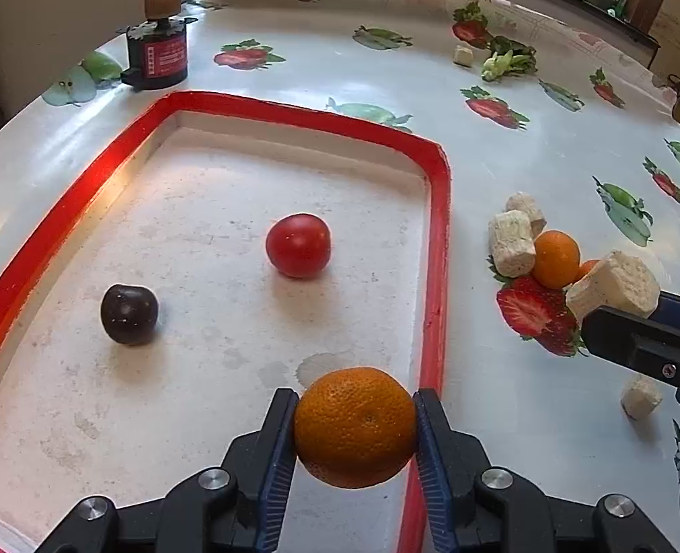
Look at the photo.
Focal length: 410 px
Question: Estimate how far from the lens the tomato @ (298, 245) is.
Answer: The range from the camera to the tomato @ (298, 245) is 19.6 centimeters.

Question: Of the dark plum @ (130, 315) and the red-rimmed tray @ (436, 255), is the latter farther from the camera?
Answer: yes

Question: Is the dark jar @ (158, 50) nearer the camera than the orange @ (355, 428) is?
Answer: no

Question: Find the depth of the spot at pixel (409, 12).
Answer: From the lens, the spot at pixel (409, 12) is about 53.1 centimeters away.

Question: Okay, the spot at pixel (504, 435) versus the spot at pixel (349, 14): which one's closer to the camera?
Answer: Of the spot at pixel (504, 435) and the spot at pixel (349, 14), the camera is closer to the spot at pixel (504, 435).

